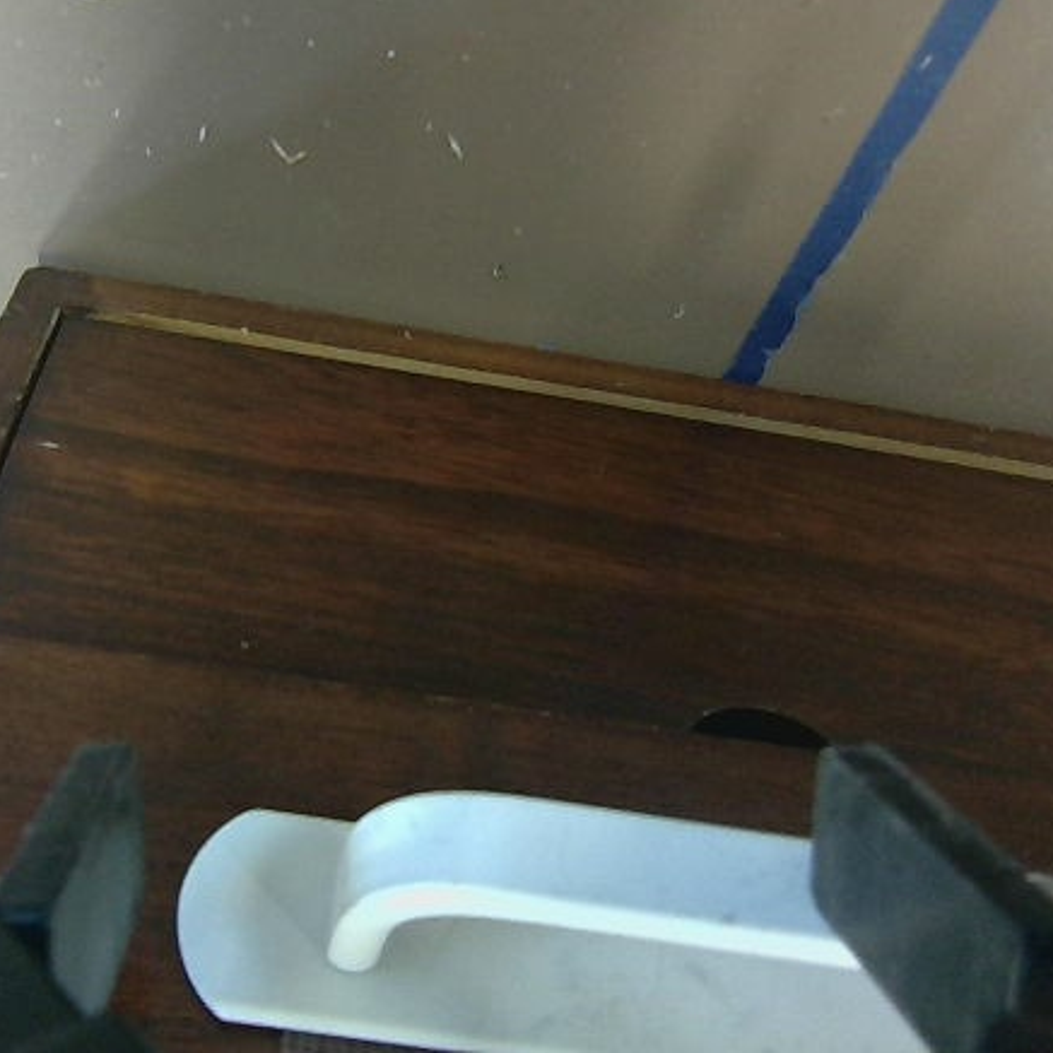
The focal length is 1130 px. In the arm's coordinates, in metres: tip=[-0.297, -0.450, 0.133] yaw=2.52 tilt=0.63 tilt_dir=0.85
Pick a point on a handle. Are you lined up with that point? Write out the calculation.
Handle: pixel (485, 863)
Going straight down, the gripper lands at: (476, 745)
Offset right in the picture ≈ 0.002 m
Offset up in the picture ≈ 0.003 m
Picture right, in the arm's axes = (cos(yaw), sin(yaw)) = (cos(2.52), sin(2.52)) = (-0.813, 0.582)
Picture up, in the arm's axes = (-sin(yaw), cos(yaw)) = (-0.582, -0.813)
Move = offset right · picture right + offset up · picture up = 0.002 · (-0.813, 0.582) + 0.003 · (-0.582, -0.813) = (-0.003, -0.001) m
Target = tip + move = (-0.297, -0.450) + (-0.003, -0.001) = (-0.300, -0.451) m
Distance to move = √((-0.003)² + (-0.001)²) = 0.003 m
Lined up (within 0.02 m)? 0.003 < 0.02, so yes
